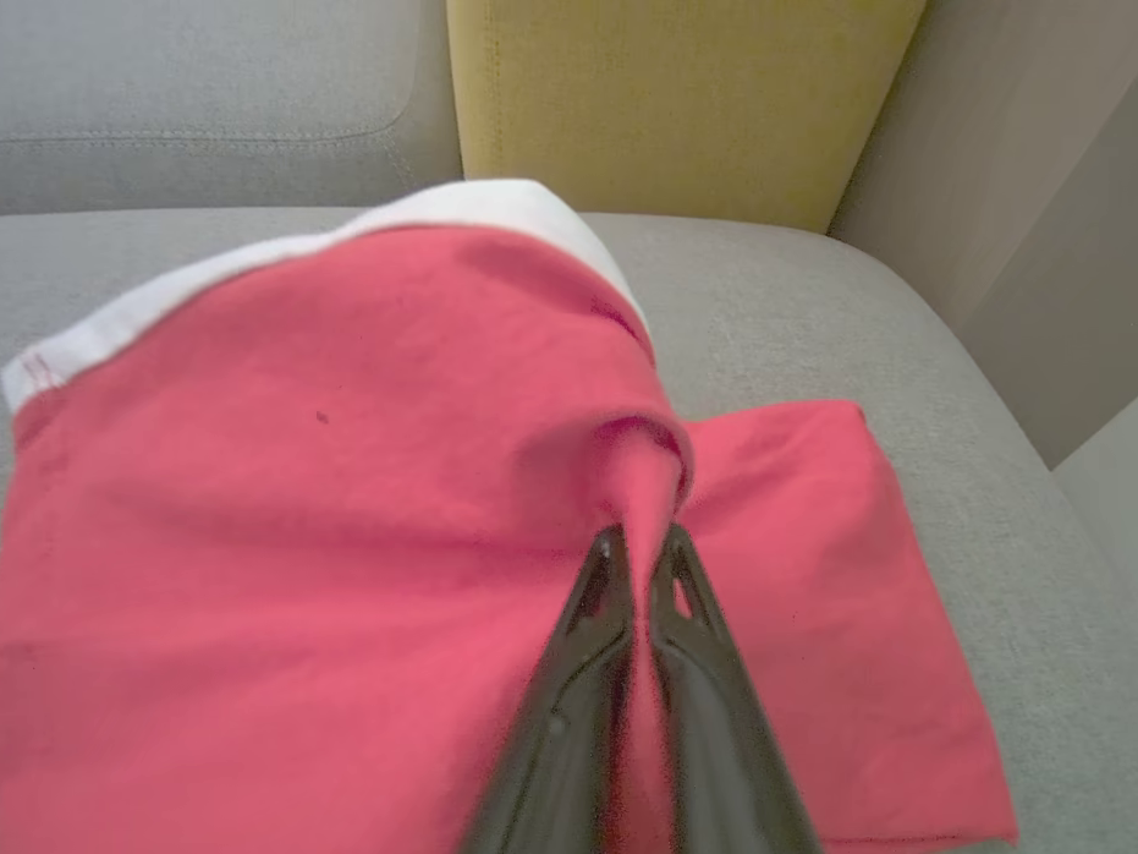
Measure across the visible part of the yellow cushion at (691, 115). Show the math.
Real size ~ 31.4 cm
Edges: (457, 115), (875, 115)
Size in pixels = 875 - 457 = 418 px
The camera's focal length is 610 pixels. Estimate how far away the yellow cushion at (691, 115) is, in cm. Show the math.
Depth = focal length * real size / size in pixels = 610 * 31.4 / 418 = 45.8 cm
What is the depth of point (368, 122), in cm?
50.1
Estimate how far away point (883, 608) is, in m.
0.247
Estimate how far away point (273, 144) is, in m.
0.460
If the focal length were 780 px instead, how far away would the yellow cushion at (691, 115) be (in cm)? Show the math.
Depth = focal length * real size / size in pixels = 780 * 31.4 / 418 = 58.6 cm
